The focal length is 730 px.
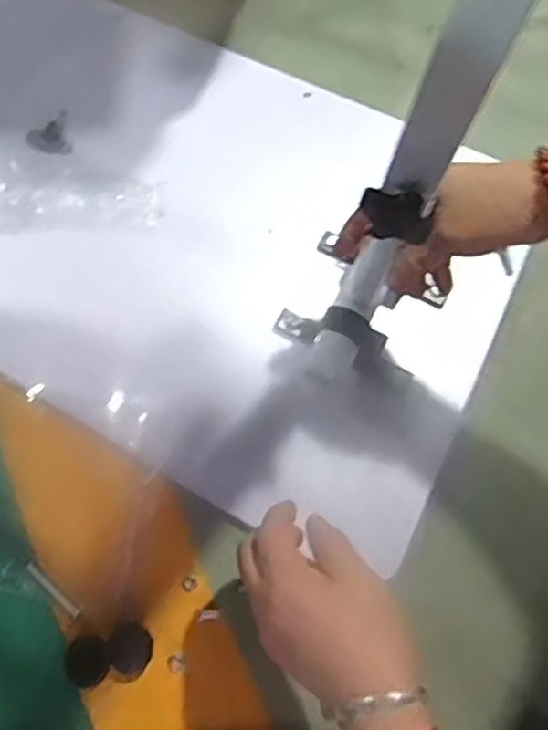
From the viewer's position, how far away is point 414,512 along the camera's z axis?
1.916 ft

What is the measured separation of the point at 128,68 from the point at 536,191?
42.2cm

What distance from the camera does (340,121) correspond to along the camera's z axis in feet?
2.198

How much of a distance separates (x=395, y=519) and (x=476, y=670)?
0.102 m

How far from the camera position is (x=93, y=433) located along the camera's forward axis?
1.872 ft

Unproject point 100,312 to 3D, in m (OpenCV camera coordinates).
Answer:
(-0.145, -0.044, 0.591)

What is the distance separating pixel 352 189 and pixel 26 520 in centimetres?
38.2

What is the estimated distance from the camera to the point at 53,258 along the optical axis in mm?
599

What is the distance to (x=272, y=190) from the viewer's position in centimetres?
64.7

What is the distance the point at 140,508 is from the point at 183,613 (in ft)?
0.250

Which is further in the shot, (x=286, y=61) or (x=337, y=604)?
(x=286, y=61)

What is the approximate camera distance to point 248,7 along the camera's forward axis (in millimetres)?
737

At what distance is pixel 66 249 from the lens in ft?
1.971

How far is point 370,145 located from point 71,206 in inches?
10.81

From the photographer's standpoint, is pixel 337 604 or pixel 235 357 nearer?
pixel 337 604

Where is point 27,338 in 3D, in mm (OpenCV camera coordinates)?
(-203, -23, 582)

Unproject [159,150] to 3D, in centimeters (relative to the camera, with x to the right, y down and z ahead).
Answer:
(-10.6, -20.0, 64.7)

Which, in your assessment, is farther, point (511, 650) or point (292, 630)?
point (511, 650)

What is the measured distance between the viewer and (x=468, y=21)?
0.297 m

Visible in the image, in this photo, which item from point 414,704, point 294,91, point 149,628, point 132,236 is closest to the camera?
point 414,704

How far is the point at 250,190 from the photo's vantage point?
0.645 metres

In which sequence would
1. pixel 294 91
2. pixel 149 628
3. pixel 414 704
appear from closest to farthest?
pixel 414 704 → pixel 149 628 → pixel 294 91

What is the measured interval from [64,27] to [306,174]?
11.65 inches
